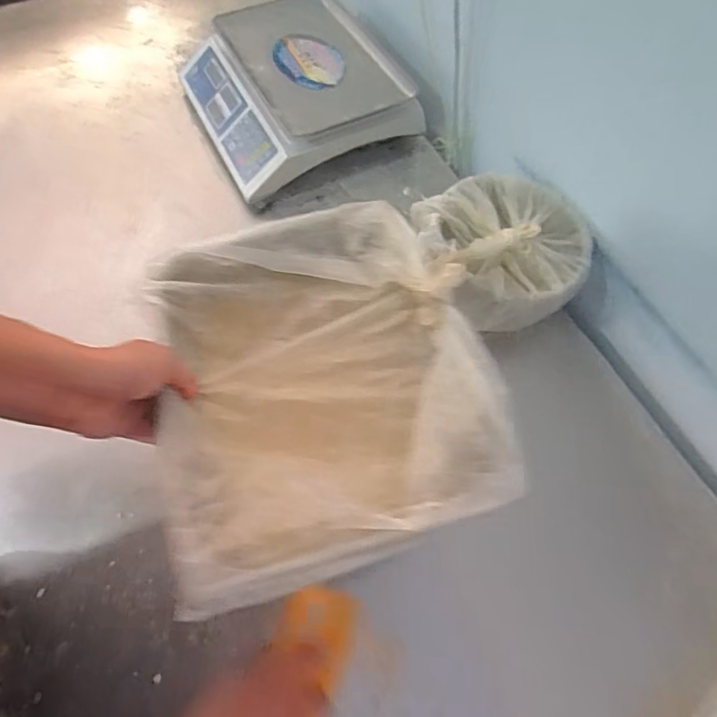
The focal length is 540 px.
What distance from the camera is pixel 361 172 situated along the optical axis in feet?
2.887

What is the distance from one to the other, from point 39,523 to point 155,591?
160 millimetres

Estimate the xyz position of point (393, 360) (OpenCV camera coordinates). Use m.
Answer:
(0.028, -0.003, 0.490)

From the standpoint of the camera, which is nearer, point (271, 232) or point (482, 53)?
point (271, 232)

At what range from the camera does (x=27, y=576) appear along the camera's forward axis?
62.3 centimetres

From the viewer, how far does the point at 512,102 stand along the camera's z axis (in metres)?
1.039

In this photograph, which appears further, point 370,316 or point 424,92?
point 424,92

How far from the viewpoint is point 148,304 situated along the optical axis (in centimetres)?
50.9

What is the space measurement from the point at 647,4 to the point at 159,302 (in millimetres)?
788

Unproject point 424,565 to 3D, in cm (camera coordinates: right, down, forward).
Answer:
(7.2, 23.5, 70.4)

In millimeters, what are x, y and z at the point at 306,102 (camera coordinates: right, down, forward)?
(-84, -404, 784)

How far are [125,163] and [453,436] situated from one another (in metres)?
0.749

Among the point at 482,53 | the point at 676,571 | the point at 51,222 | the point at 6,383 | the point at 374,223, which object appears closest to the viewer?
the point at 6,383

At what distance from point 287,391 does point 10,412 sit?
220 mm

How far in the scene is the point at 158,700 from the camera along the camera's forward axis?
59.8 cm

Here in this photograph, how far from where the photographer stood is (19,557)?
62.3 cm

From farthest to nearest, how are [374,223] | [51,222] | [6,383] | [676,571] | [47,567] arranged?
[51,222] → [676,571] → [47,567] → [374,223] → [6,383]

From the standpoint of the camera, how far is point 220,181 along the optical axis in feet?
2.766

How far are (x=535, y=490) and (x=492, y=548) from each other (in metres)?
0.091

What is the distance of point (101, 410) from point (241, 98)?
0.618 m

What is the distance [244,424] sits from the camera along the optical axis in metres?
0.492

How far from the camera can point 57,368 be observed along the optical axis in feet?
1.306

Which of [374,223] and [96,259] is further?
[96,259]
